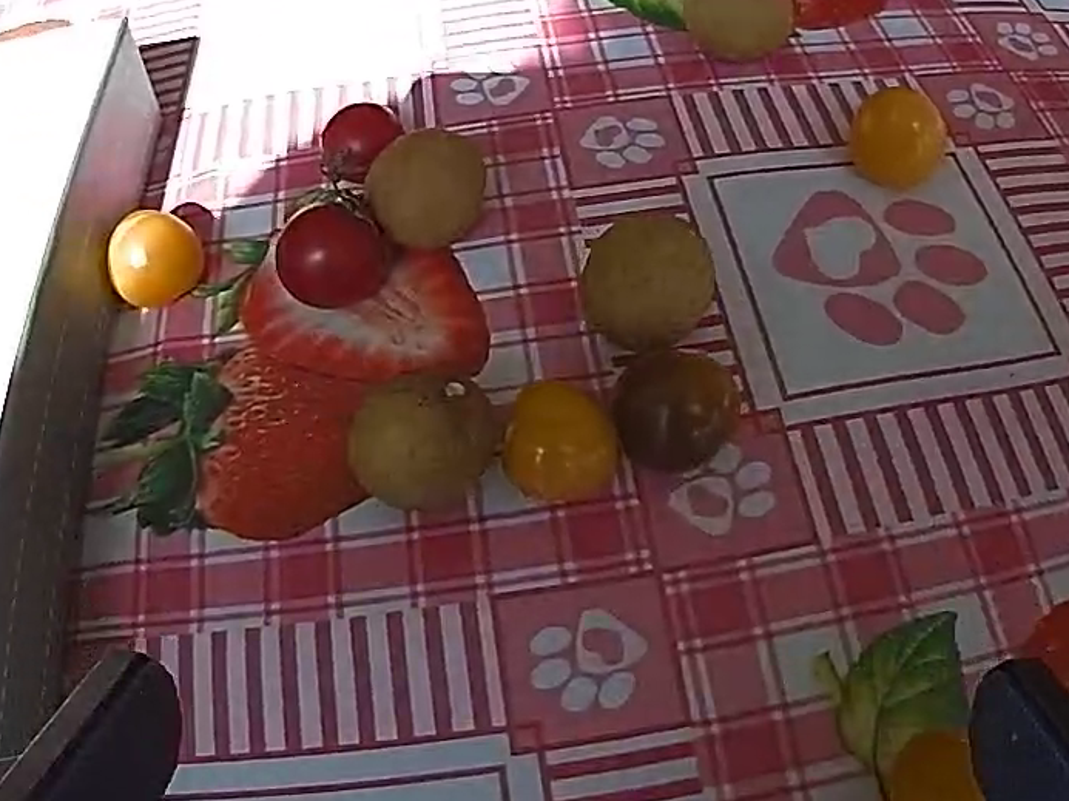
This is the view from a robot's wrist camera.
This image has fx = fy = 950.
If sunlight bounced off a mirror at the yellow tomato seen at x=156, y=260 and landed on the longan, which way in the frame would the reflected light travel, right or left? Right
Pulling a string tight with the yellow tomato seen at x=156, y=260 as the anchor and the longan as the far end, which way does it stretch in the image, right or left? Right
Coming at the red cherry tomato seen at x=330, y=252 from the same side as the dark brownish tomato seen at x=677, y=411: is that the left or right in the camera image? Right
In photo terms, if a rope tied to the red cherry tomato seen at x=330, y=252 is pulled leftwards, does the red cherry tomato seen at x=330, y=252 move toward the centre or away from the centre? Away from the centre
